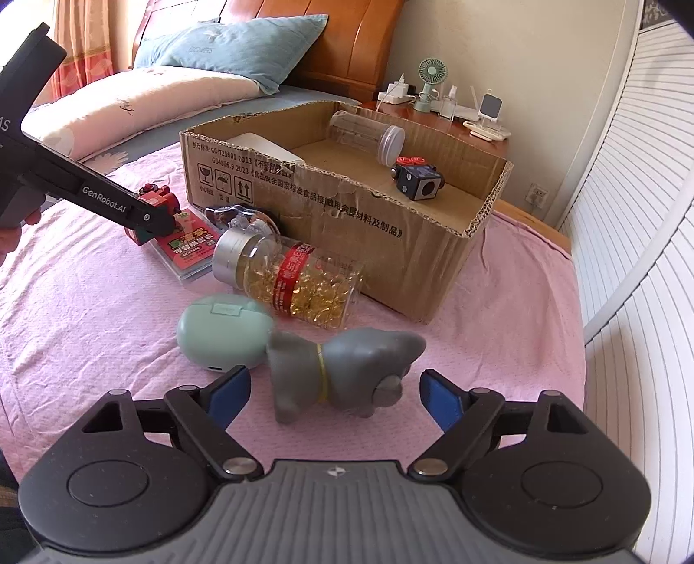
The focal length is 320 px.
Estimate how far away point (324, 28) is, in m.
0.89
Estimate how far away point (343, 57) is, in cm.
93.5
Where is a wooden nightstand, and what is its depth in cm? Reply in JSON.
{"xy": [403, 110], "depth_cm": 91.5}
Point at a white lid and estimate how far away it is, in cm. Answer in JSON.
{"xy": [232, 241], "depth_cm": 19.3}
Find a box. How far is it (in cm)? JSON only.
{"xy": [343, 204], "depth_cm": 18.9}
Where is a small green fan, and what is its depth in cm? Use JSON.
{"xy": [432, 69], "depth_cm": 85.4}
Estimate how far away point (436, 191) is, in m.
0.32
